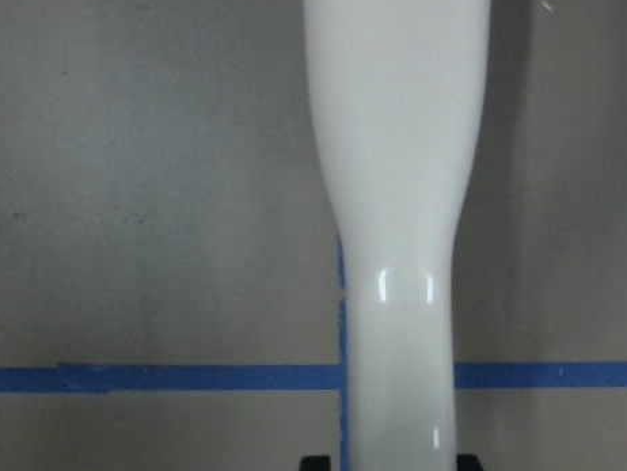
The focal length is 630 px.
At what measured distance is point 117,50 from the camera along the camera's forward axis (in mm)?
191

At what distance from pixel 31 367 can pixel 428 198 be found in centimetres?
15.7

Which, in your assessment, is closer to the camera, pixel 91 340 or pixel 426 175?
pixel 426 175

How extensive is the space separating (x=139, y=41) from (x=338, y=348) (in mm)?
115

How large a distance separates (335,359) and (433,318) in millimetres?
77

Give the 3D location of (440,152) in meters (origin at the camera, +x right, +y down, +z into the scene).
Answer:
(0.028, -0.018, 0.140)

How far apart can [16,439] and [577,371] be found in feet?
0.66

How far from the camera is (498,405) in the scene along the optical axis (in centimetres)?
21.7

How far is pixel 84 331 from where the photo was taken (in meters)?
0.22

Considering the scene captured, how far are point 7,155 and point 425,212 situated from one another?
13.5 centimetres

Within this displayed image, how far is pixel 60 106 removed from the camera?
197 mm

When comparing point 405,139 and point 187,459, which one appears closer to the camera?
point 405,139

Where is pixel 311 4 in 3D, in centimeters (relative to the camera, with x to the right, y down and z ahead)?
(0.0, -5.0, 13.9)

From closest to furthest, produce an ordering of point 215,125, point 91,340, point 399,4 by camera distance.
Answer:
point 399,4 < point 215,125 < point 91,340

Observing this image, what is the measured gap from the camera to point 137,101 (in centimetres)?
19.5

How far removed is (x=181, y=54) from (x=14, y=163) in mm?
63

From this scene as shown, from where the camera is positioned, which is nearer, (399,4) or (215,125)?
(399,4)

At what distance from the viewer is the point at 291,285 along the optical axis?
0.21 metres

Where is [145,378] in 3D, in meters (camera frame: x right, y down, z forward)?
(-0.058, 0.050, 0.220)

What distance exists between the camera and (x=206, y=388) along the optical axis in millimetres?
220

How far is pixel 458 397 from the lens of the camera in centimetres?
21.6

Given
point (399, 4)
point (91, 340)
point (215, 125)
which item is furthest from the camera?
point (91, 340)

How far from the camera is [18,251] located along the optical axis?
0.689ft
